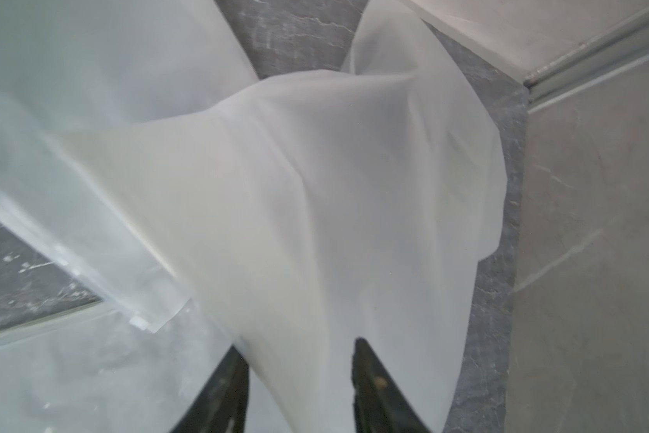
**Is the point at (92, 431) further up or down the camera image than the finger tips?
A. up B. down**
B.

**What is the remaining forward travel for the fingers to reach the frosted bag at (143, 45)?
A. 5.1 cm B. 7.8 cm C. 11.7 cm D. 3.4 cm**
C.

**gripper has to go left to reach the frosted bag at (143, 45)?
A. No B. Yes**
B.

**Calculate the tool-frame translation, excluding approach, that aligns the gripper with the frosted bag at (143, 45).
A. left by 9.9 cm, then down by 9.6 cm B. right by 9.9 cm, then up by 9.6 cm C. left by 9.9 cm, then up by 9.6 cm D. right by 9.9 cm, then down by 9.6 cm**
C.

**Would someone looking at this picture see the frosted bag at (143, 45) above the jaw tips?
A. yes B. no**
A.

